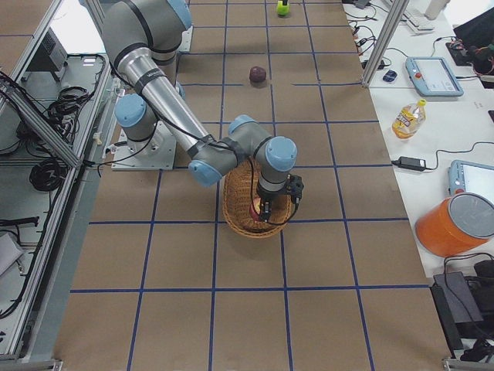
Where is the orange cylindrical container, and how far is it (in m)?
(464, 221), 0.916 m
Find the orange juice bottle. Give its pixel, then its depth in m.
(411, 117), 1.252 m
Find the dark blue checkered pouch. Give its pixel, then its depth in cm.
(389, 76), 152.2 cm
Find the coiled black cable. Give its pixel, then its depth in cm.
(47, 175), 200.7 cm
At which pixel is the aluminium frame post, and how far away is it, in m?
(391, 22), 1.134 m
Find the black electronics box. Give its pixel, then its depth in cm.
(465, 304), 90.2 cm
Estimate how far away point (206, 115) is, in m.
1.326
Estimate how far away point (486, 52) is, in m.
1.512
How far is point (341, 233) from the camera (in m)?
1.033
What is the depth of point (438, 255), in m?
1.062
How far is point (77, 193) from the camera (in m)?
2.032
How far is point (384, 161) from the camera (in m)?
1.183
